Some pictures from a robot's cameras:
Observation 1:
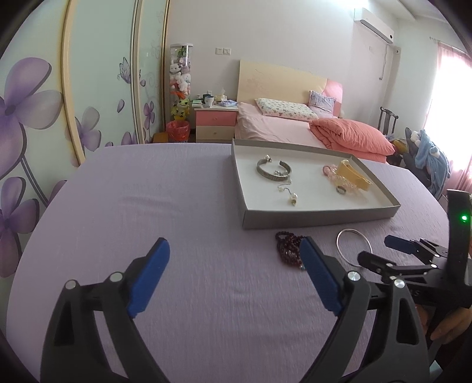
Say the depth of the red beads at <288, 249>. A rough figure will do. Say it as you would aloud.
Twenty centimetres

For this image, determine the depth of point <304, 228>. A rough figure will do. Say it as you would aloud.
Twenty-four centimetres

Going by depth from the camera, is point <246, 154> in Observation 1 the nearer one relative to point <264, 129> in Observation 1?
Yes

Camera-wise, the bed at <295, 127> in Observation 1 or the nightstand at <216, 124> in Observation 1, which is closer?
The bed

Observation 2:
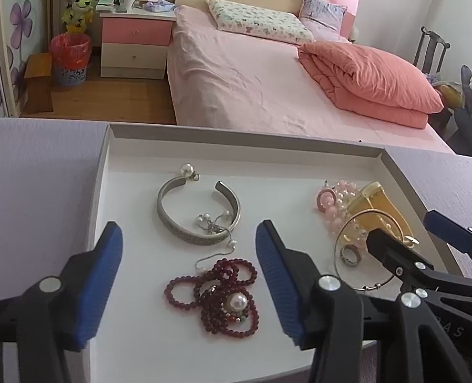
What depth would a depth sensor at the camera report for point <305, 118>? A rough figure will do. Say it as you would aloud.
One hundred five centimetres

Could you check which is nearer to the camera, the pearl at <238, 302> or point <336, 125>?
The pearl at <238, 302>

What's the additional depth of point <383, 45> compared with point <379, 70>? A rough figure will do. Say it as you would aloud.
One hundred twenty-nine centimetres

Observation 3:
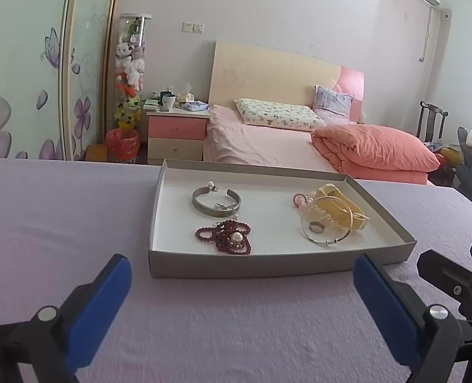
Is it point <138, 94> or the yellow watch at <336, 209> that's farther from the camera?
Point <138, 94>

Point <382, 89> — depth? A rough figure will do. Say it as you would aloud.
Two hundred forty-six centimetres

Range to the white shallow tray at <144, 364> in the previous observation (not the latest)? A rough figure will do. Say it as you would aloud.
Fifteen centimetres

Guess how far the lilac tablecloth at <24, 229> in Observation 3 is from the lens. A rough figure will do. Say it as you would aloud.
Twenty-five centimetres

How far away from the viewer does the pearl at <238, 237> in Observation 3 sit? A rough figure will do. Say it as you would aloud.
Thirty centimetres

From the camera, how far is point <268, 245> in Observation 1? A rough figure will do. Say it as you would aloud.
Twenty-one centimetres

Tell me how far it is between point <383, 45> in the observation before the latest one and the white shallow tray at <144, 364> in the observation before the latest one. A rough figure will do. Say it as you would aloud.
Three hundred sixteen centimetres

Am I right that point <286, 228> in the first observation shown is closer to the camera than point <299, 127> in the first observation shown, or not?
Yes

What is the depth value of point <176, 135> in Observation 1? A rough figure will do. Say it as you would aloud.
One hundred seventy-one centimetres

